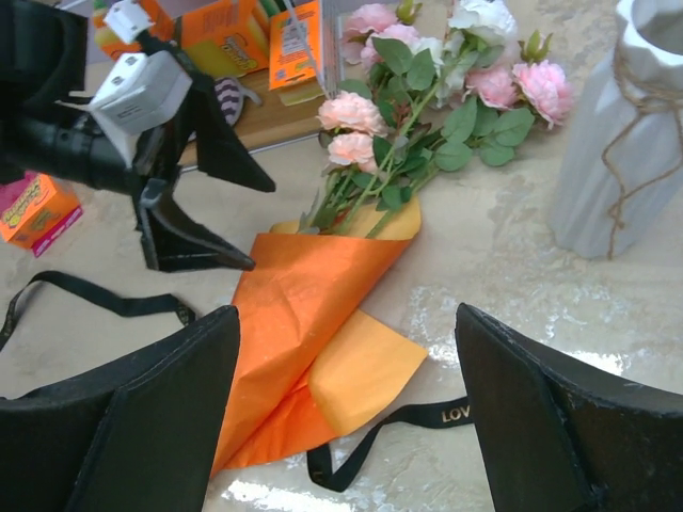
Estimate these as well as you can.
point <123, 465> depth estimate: 3 inches
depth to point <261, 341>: 16 inches
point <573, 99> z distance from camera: 18 inches
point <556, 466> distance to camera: 3 inches
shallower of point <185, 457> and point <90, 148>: Point <185, 457>
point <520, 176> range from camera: 17 inches
